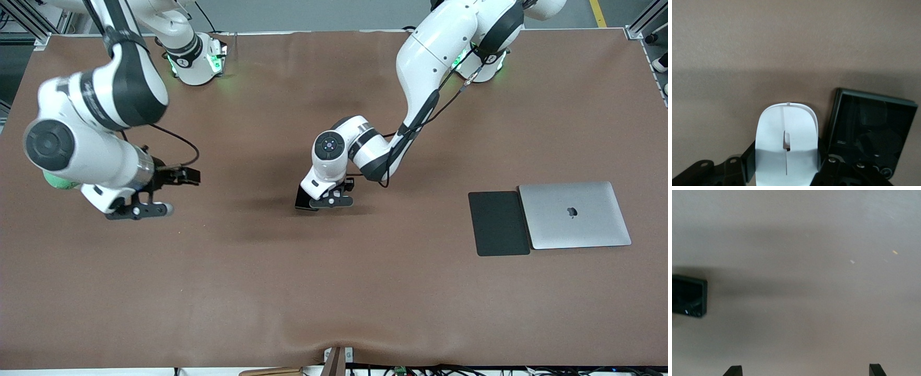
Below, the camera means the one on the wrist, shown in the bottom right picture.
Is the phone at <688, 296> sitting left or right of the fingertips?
left
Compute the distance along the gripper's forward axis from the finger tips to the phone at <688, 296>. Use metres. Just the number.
0.275
